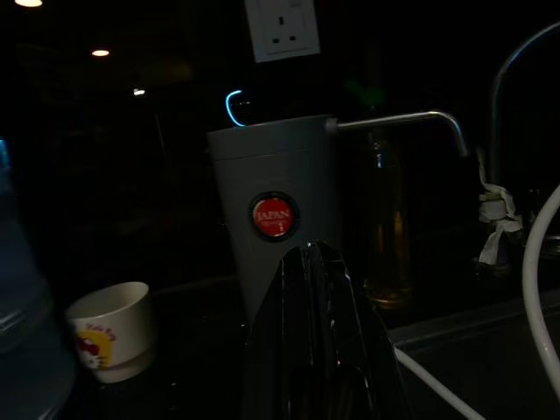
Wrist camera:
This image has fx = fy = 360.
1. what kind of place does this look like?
it looks like a dark kitchen counter next to a sink.
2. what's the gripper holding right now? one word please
nothing
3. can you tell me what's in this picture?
a dimly lit counter with a grey water filter that has a red japan badge, a pale cup with a cartoon cat on it, a bottle of yellowish liquid and a socket on the wall, with a black gripper in front.
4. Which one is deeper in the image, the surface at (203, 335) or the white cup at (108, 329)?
The surface at (203, 335).
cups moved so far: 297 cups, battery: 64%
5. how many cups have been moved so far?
297 cups have been moved so far.
